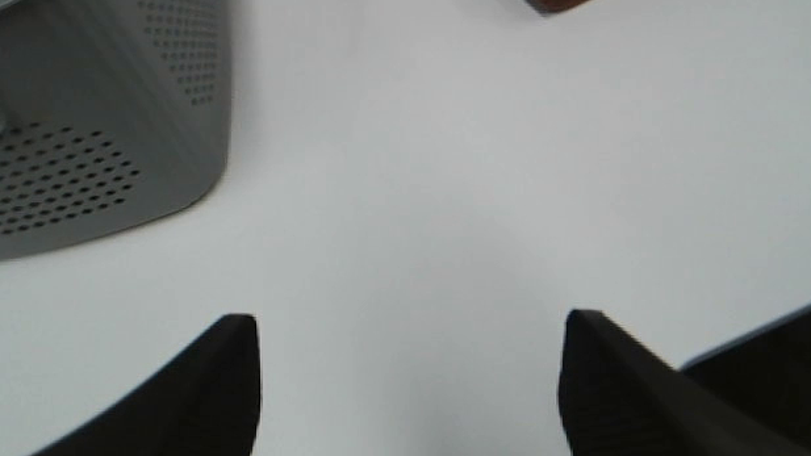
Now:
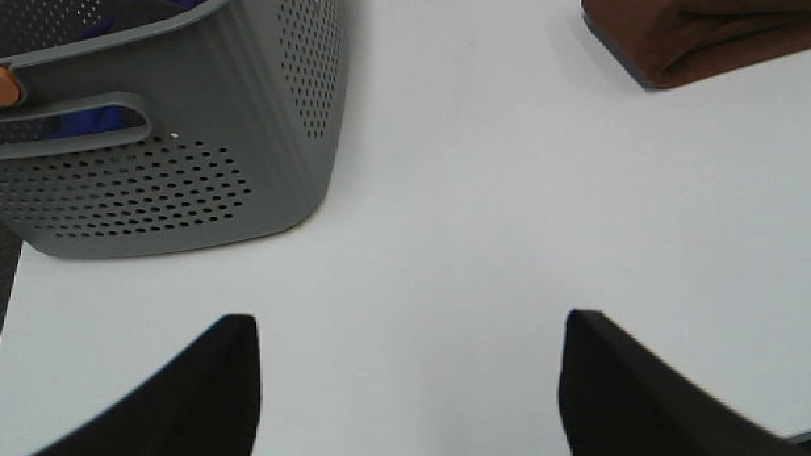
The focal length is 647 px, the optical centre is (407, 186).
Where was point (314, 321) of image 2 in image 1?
[230, 298]
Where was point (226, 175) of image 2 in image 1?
[107, 159]
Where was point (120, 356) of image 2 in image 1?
[23, 366]
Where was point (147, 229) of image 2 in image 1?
[30, 225]
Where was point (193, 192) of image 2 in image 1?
[73, 181]
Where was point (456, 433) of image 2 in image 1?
[388, 389]
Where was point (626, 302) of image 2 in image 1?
[540, 235]
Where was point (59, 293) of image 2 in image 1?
out of view
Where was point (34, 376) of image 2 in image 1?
out of view
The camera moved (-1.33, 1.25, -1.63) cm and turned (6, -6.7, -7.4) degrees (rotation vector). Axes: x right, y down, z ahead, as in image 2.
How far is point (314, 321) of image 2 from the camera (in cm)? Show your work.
In image 1: (230, 298)
Lens distortion: small
Corrected for the turn = (230, 298) rotated by (-6, 6.7, 7.4) degrees = (289, 346)
Shift in x = 289 - 314 = -25 px
Pixels from centre = 289 - 407 = -118 px
Depth = (focal length * move right - pixels from centre * move ahead) / shift = (647 * (-1.33) - (-118) * (-1.63)) / (-25) = (-860.51 - 192.34) / (-25) = -1052.85 / (-25) = 42.1 cm
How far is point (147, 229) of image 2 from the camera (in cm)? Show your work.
In image 1: (30, 225)
Lens distortion: small
Corrected for the turn = (30, 225) rotated by (-6, 6.7, 7.4) degrees = (117, 247)
Shift in x = 117 - 147 = -30 px
Pixels from centre = 117 - 407 = -290 px
Depth = (focal length * move right - pixels from centre * move ahead) / shift = (647 * (-1.33) - (-290) * (-1.63)) / (-30) = (-860.51 - 472.7) / (-30) = -1333.21 / (-30) = 44.4 cm
